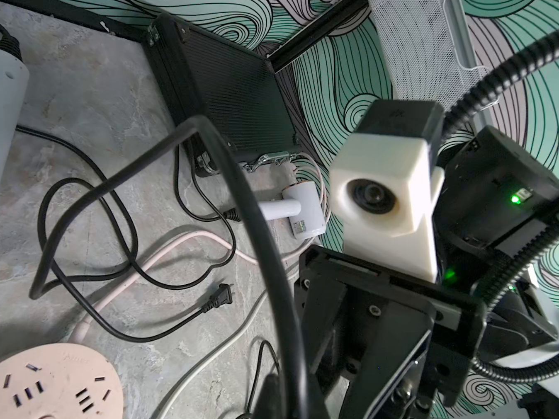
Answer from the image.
distance camera to point (110,102) (cm)	35.7
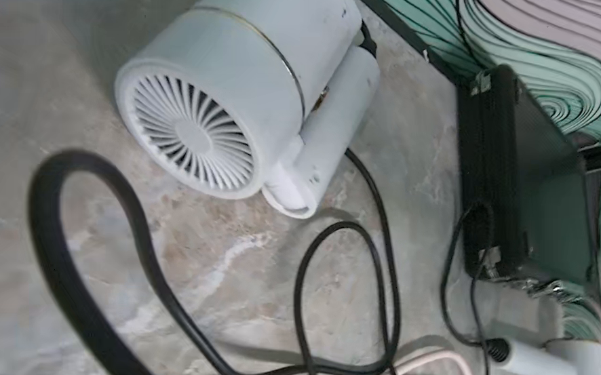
distance camera to point (254,250) (cm)	27.3
